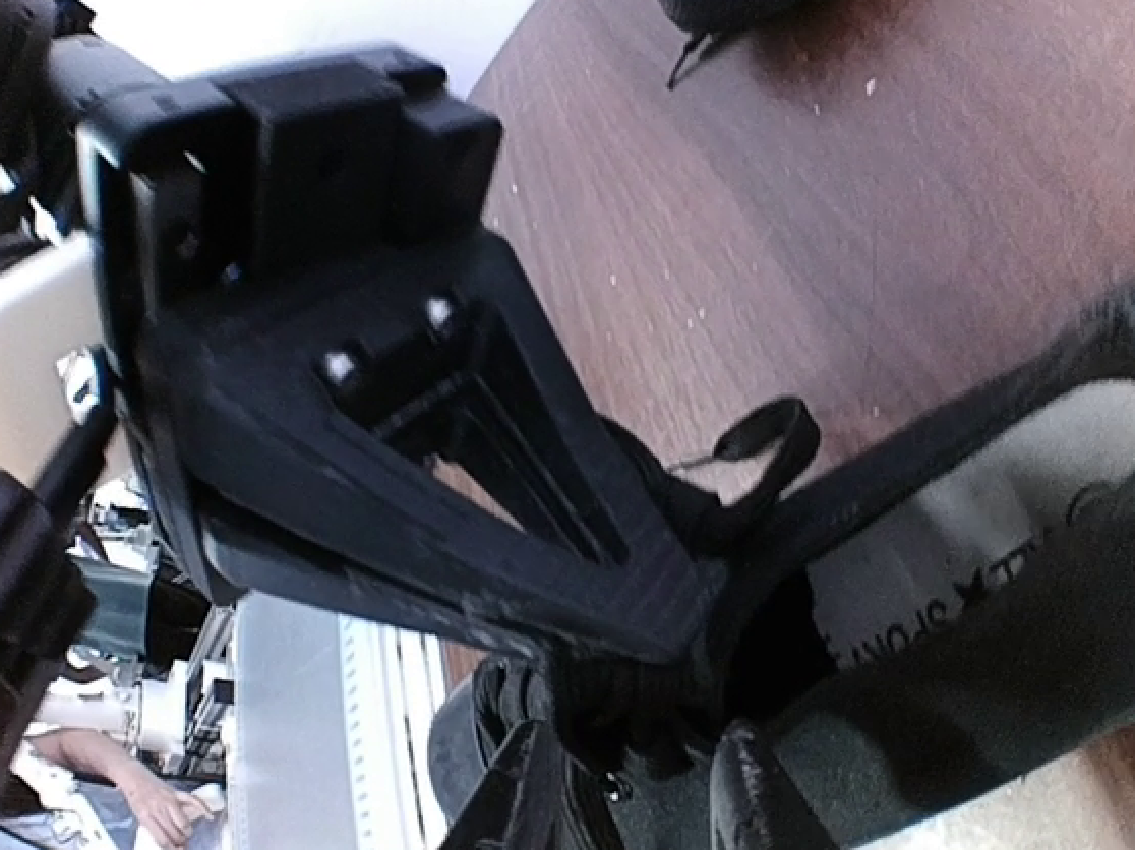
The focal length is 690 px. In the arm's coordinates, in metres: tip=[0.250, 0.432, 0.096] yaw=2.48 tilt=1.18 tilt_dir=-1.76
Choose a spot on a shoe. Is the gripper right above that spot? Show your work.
Shoe: at (1097, 592)
Spot straight below the gripper: (706, 748)
Offset right in the image: about 0.063 m
Offset up in the image: about 0.011 m
Image right, in the arm's axes = (cos(yaw), sin(yaw)) = (cos(2.48), sin(2.48)) = (-0.789, 0.614)
Image up, in the arm's axes = (-sin(yaw), cos(yaw)) = (-0.614, -0.789)
Move = offset right * image right + offset up * image up = 0.063 * (-0.789, 0.614) + 0.011 * (-0.614, -0.789) = (-0.056, 0.030) m
New position = tip + move = (0.250, 0.432) + (-0.056, 0.030) = (0.194, 0.462) m
Length of the move = sqrt((-0.056)^2 + 0.030^2) = 0.064 m
Lined up (within 0.02 m)? 0.064 >= 0.02, so no
